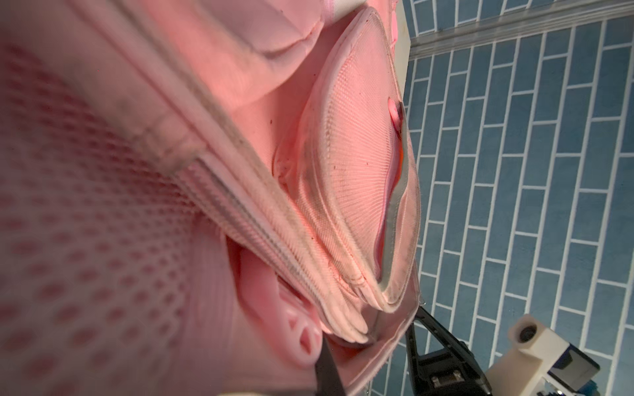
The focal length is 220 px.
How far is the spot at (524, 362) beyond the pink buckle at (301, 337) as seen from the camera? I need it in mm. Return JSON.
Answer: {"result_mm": 125}
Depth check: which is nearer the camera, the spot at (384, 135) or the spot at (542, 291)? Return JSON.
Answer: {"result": "spot at (384, 135)"}
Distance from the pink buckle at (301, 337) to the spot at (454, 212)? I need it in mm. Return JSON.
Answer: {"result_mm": 577}
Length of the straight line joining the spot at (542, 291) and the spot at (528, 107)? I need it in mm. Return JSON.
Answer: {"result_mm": 359}
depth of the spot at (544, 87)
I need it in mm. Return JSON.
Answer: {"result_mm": 455}
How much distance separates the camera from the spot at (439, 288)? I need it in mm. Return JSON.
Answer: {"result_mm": 548}
